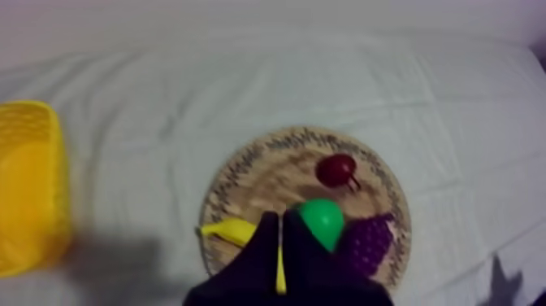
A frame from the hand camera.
1. I wonder if the pear at pixel [322, 221] is further away from the camera than the point at [510, 74]. Reply YES or NO.
NO
2. I wonder if the point at [232, 53] is further away from the camera than the point at [362, 261]. Reply YES or NO.
YES
3. I wonder if the point at [297, 120] is further away from the camera than the point at [196, 212]. Reply YES or NO.
YES
4. What distance separates the point at [452, 258] from the camera in meters?
About 0.479 meters
